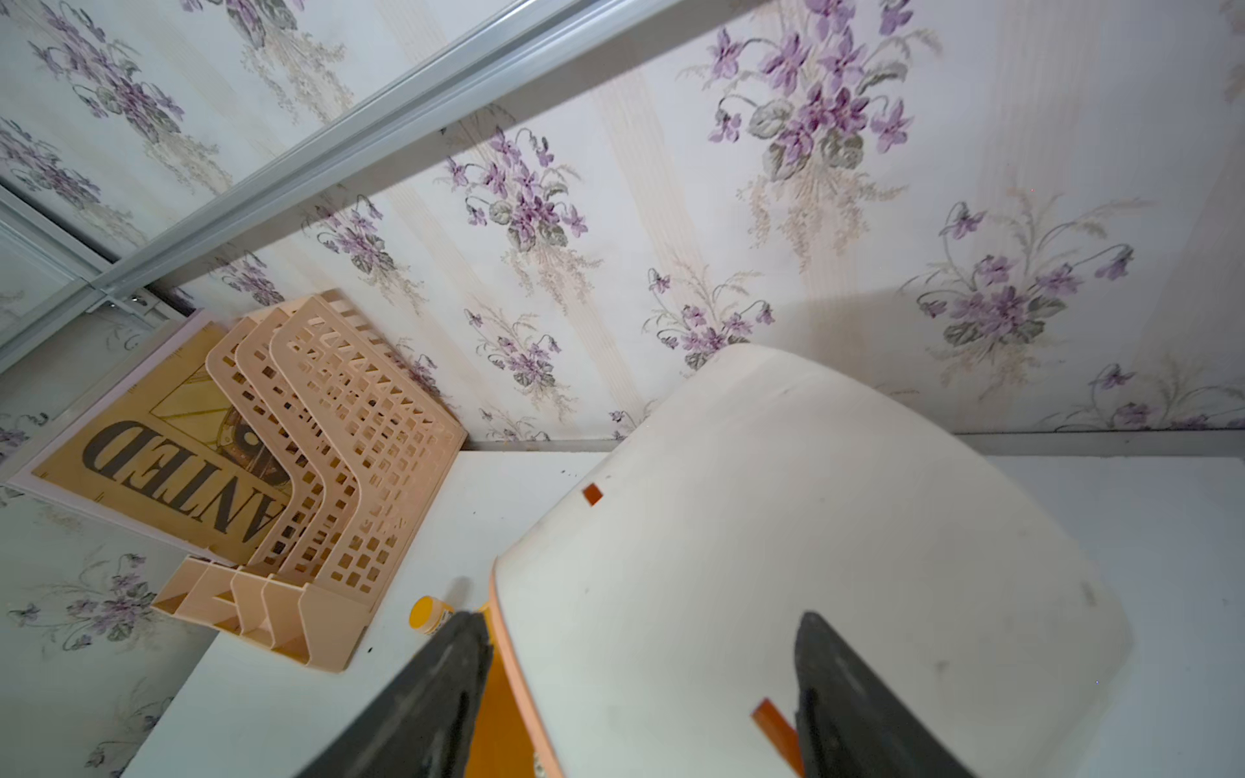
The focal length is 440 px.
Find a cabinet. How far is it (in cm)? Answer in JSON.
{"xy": [808, 504], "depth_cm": 15.5}
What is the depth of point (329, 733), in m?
0.469
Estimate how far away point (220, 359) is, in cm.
54.8
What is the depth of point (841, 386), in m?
0.178
